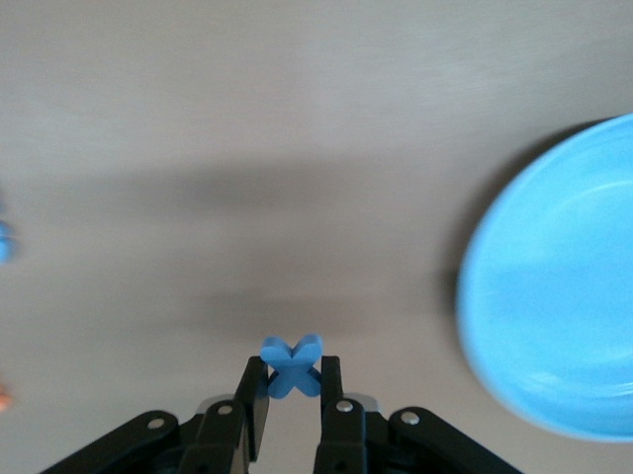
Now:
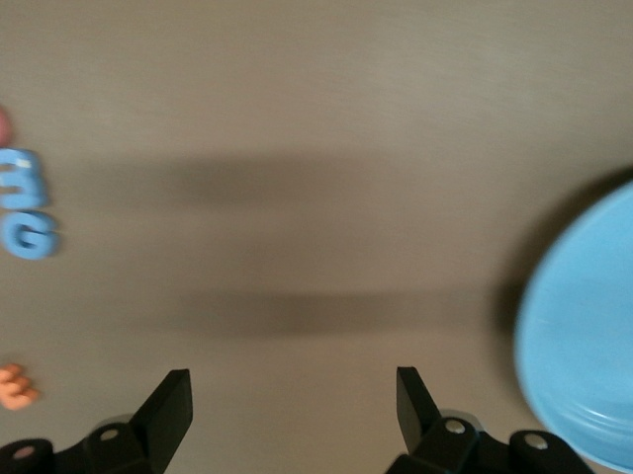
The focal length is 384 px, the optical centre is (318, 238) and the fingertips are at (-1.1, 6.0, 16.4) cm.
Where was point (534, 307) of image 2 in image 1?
[471, 289]
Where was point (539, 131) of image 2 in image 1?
[466, 107]
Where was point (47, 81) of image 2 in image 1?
out of view
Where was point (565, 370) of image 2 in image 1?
[516, 347]
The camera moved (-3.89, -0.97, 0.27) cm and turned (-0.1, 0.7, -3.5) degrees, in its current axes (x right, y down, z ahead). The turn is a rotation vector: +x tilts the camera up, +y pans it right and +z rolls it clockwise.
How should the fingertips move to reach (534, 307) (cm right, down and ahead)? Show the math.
In image 1: (471, 289)
Lens distortion: small
Without the rotation = (471, 289) rotated by (0.1, -0.7, 3.5) degrees = (462, 297)
Disparity in x = 462 − 534 = -72 px
Pixels from centre = 462 − 318 = 144 px
Depth = (focal length × move right − pixels from centre × move ahead) / disparity = (384 × (-3.89) − 144 × 0.27) / (-72) = (-1493.76 − 38.88) / (-72) = -1532.64 / (-72) = 21.3 cm
Right of the camera = (x − centre x) × depth / focal length = (534 − 318) × 21.3 / 384 = 12.0 cm
Down from the camera = (y − centre y) × depth / focal length = (307 − 238) × 21.3 / 384 = 3.8 cm
From the fingertips = (right, down, depth) − fingertips = (12.0, 3.8, 21.3) − (-1.1, 6.0, 16.4) = (13.1, -2.2, 4.9) cm
Would the fingertips close on that exact spot? no
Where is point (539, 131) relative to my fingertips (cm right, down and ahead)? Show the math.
In image 1: (466, 107)
Lens distortion: small
Without the rotation = (466, 107) rotated by (0.1, -0.7, 3.5) degrees = (468, 116)
Disparity in x = 468 − 539 = -71 px
Pixels from centre = 468 − 318 = 150 px
Depth = (focal length × move right − pixels from centre × move ahead) / disparity = (384 × (-3.89) − 150 × 0.27) / (-71) = (-1493.76 − 40.5) / (-71) = -1534.26 / (-71) = 21.6 cm
Right of the camera ≈ 12.6 cm
Down from the camera ≈ -6.1 cm
From the fingertips = (right, down, depth) − fingertips = (12.6, -6.1, 21.6) − (-1.1, 6.0, 16.4) = (13.7, -12.1, 5.2) cm
Would the fingertips close on that exact spot? no
